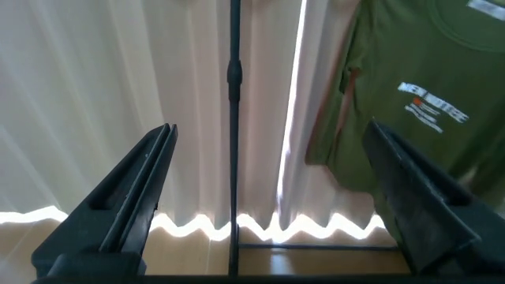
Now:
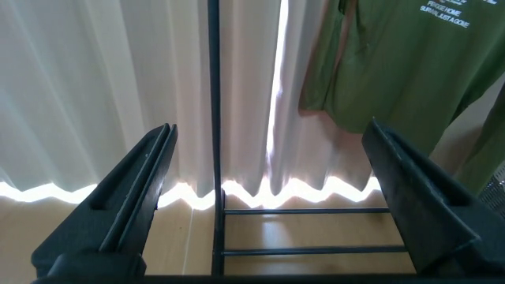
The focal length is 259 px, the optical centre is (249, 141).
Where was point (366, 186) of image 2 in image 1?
[368, 225]
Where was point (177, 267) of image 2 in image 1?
out of view
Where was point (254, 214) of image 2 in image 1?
[264, 248]
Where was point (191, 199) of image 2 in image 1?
[209, 230]
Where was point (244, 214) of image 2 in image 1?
[255, 248]
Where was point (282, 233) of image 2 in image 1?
[288, 264]
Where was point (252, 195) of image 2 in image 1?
[264, 228]
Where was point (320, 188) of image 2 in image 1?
[325, 226]
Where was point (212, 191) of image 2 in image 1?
[228, 223]
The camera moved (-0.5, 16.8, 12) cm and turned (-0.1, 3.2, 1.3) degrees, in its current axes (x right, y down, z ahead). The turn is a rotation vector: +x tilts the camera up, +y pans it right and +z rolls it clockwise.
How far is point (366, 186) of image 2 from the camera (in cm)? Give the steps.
In image 1: (368, 225)
Lens distortion: small
Corrected for the turn = (368, 225) rotated by (0.1, -3.2, -1.3) degrees = (353, 220)
Disparity in y = 220 - 186 = 34 px
Pixels from centre = 220 - 141 = 79 px
Depth = (focal length * move down - pixels from centre * move ahead) / disparity = (259 * 16.8 - 79 * 12) / 34 = (4351.2 - 948) / 34 = 3403.2 / 34 = 100.1 cm
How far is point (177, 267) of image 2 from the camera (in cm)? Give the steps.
In image 1: out of view, so can't triangulate
Depth by eye ≈ 79.5 cm
